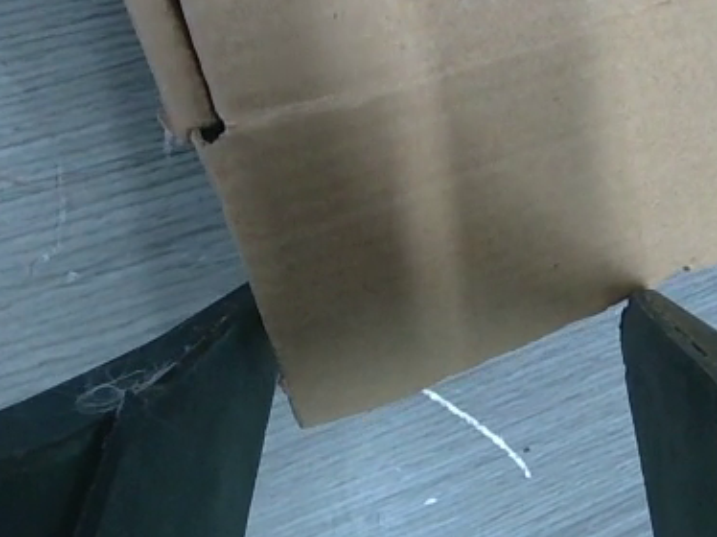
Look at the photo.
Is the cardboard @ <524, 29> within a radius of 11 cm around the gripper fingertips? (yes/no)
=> yes
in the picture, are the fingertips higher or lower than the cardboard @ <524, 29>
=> lower
